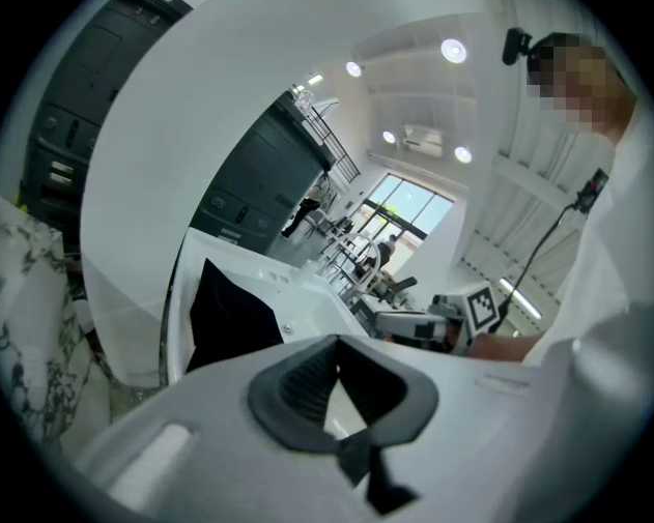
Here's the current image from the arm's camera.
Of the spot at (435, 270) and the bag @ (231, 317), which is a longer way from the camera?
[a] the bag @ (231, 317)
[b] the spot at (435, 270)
b
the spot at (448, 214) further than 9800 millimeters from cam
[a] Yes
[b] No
b
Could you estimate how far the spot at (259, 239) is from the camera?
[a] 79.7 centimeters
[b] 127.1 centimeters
a
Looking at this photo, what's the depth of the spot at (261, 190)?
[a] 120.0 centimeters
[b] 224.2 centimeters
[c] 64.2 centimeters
c
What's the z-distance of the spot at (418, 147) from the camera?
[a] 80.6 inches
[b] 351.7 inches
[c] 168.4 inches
c
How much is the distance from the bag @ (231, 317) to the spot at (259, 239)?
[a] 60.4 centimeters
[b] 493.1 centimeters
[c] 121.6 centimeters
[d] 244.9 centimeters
a
